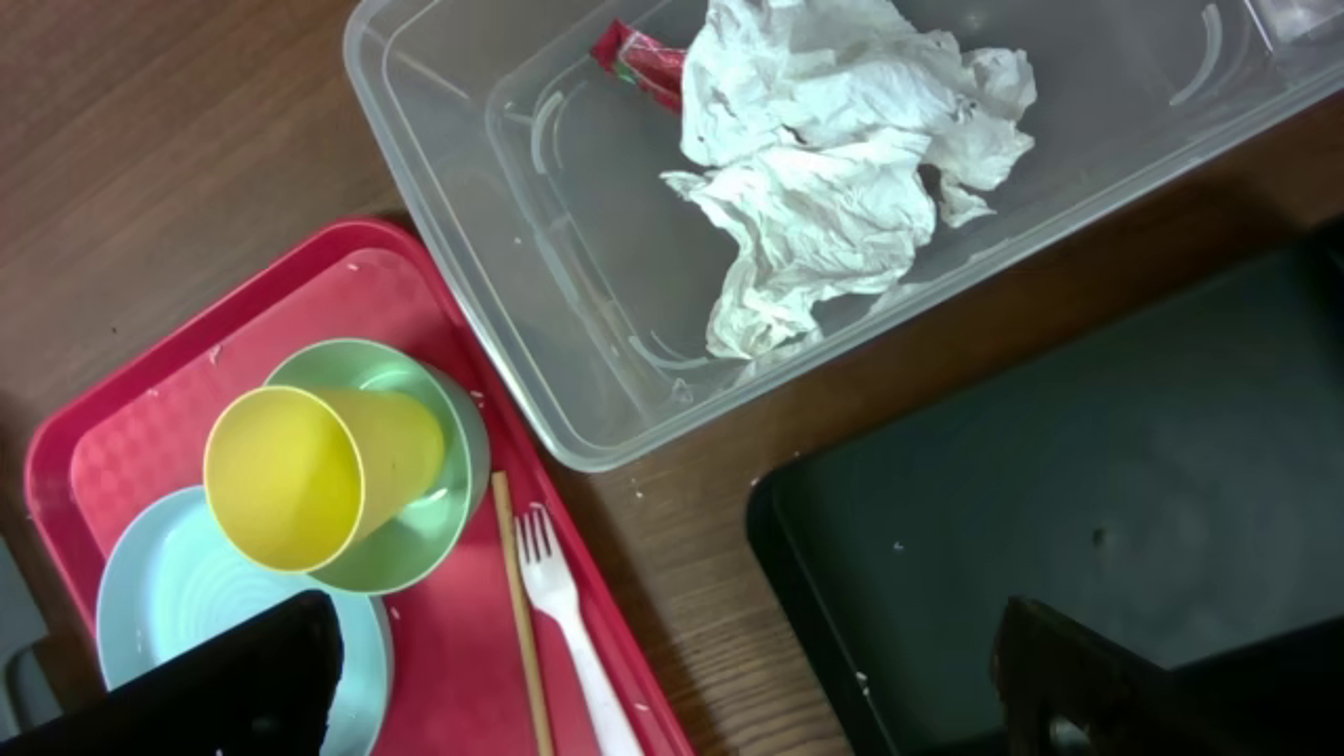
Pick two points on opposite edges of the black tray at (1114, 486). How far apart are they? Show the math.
Physical size ≈ 14.5 cm
Opposite edges: (1036, 360), (1171, 666)
Apparent size = √((1171 - 1036)² + (666 - 360)²) = 334 px
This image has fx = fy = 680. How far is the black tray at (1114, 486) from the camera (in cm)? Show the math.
Distance = focal length · physical size / apparent size = 680 · 14.5 / 334 = 29.5 cm
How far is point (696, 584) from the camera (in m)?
0.335
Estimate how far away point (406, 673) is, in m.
0.369
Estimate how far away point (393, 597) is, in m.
0.366
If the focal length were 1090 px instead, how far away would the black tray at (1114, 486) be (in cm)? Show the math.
Distance = focal length · physical size / apparent size = 1090 · 14.5 / 334 = 47.3 cm
